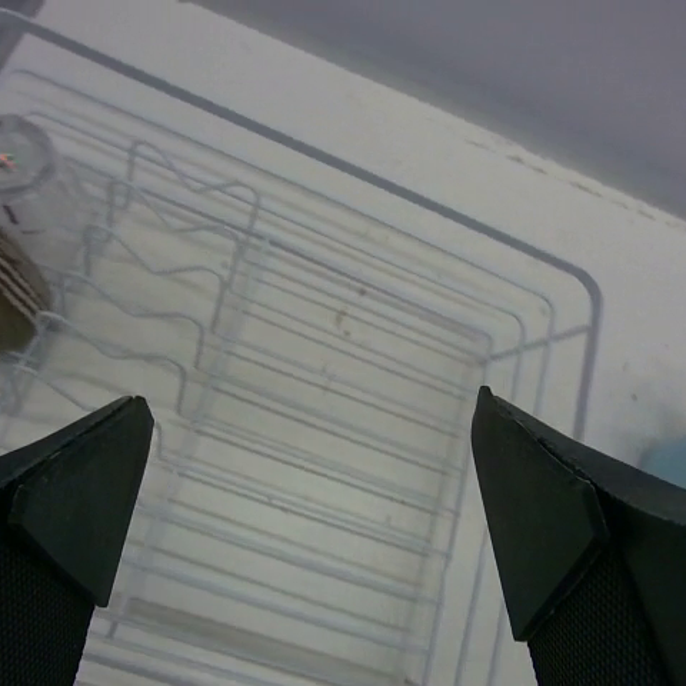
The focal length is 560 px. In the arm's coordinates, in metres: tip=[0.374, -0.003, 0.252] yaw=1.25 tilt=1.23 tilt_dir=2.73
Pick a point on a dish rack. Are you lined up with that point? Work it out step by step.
Dish rack: at (309, 320)
Where the gripper would land, going straight down: (223, 512)
Offset right in the image ≈ 0.053 m
Offset up in the image ≈ 0.139 m
Image right, in the arm's axes = (cos(yaw), sin(yaw)) = (cos(1.25), sin(1.25)) = (0.315, 0.949)
Image up, in the arm's axes = (-sin(yaw), cos(yaw)) = (-0.949, 0.315)
Move = offset right · image right + offset up · image up = 0.053 · (0.315, 0.949) + 0.139 · (-0.949, 0.315) = (-0.115, 0.094) m
Target = tip + move = (0.374, -0.003) + (-0.115, 0.094) = (0.259, 0.091) m
Distance to move = √((-0.115)² + 0.094²) = 0.149 m
Lined up (within 0.02 m)? 0.149 ≥ 0.02, so no
